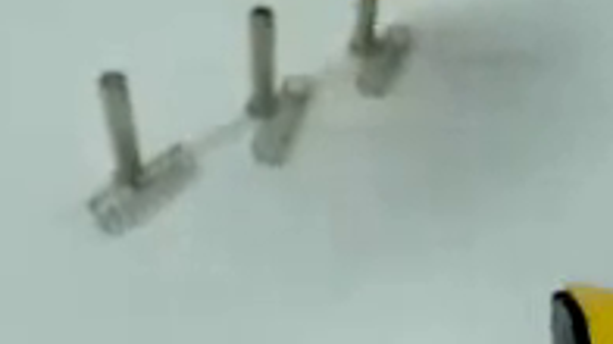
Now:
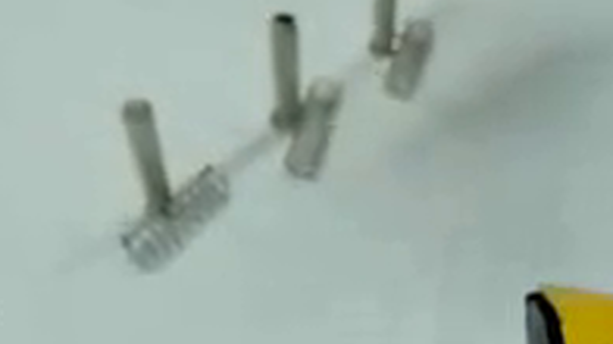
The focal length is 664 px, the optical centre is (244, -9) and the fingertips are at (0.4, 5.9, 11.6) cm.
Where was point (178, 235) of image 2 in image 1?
[145, 205]
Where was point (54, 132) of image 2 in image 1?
[41, 109]
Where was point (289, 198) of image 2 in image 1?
[256, 181]
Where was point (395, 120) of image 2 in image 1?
[367, 117]
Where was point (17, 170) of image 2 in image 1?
[3, 137]
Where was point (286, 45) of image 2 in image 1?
[263, 38]
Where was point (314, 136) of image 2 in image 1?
[284, 125]
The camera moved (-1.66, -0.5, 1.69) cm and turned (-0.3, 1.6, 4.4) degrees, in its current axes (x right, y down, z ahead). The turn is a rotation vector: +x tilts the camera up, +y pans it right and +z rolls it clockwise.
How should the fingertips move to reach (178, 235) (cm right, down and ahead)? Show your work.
In image 1: (145, 205)
Lens distortion: significant, but it mostly cancels in the depth
Corrected for the turn = (145, 205) rotated by (0.3, -1.6, -4.4) degrees = (143, 210)
Disparity in x = 143 − 178 = -35 px
Pixels from centre = 143 − 244 = -101 px
Depth = (focal length × move right − pixels from centre × move ahead) / disparity = (664 × (-1.66) − (-101) × 1.69) / (-35) = (-1102.24 − (-170.69)) / (-35) = -931.55 / (-35) = 26.6 cm
Right of the camera ≈ -2.8 cm
Down from the camera ≈ 10.2 cm
Offset = (right, down, depth) − fingertips = (-2.8, 10.2, 26.6) − (0.4, 5.9, 11.6) = (-3.2, 4.3, 15.0) cm
Between the fingers? no
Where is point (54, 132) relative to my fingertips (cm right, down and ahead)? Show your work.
In image 1: (41, 109)
Lens distortion: small
Corrected for the turn = (41, 109) rotated by (0.3, -1.6, -4.4) degrees = (30, 122)
Disparity in x = 30 − 54 = -24 px
Pixels from centre = 30 − 244 = -214 px
Depth = (focal length × move right − pixels from centre × move ahead) / disparity = (664 × (-1.66) − (-214) × 1.69) / (-24) = (-1102.24 − (-361.66)) / (-24) = -740.58 / (-24) = 30.9 cm
Right of the camera ≈ -9.2 cm
Down from the camera ≈ 6.8 cm
Offset = (right, down, depth) − fingertips = (-9.2, 6.8, 30.9) − (0.4, 5.9, 11.6) = (-9.6, 0.9, 19.3) cm
Between the fingers? no
